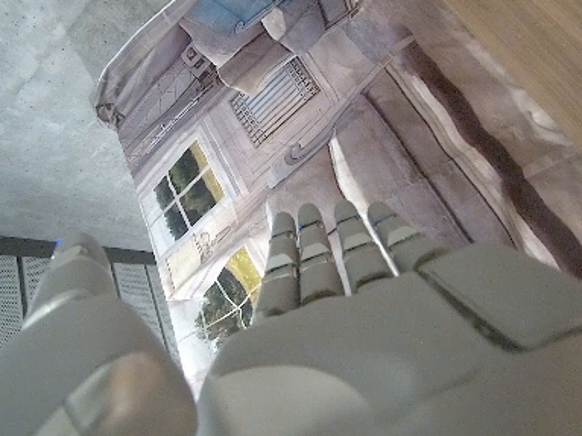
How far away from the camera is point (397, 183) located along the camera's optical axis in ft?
1.735

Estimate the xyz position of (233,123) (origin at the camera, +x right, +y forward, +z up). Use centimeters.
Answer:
(-13.7, 80.1, 20.5)

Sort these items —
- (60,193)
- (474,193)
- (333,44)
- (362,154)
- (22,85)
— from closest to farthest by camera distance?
(474,193), (362,154), (333,44), (22,85), (60,193)

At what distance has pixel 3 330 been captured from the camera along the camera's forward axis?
1.148m

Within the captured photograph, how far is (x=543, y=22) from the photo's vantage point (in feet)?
1.266

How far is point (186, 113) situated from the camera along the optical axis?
2.907 feet

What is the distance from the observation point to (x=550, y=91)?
0.456 m

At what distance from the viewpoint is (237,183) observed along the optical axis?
2.522 feet

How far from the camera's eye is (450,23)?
589 millimetres

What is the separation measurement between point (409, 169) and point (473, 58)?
205 millimetres

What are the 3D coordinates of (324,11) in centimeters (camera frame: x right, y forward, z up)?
(7.1, 72.9, 40.7)

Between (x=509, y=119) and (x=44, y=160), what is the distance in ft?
4.264

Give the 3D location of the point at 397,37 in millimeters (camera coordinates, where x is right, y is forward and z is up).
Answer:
(189, 608, 297)

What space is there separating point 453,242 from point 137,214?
1.485m

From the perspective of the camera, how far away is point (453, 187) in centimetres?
50.4

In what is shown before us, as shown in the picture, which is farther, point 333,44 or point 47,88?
point 47,88

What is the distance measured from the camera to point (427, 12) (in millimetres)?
606

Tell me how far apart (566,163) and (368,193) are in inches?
10.68

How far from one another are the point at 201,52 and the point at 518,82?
71.3 centimetres

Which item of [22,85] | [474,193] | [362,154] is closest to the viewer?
[474,193]

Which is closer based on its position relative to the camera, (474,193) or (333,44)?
(474,193)

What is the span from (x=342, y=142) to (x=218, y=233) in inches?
13.83

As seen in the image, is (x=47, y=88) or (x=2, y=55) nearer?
(x=2, y=55)
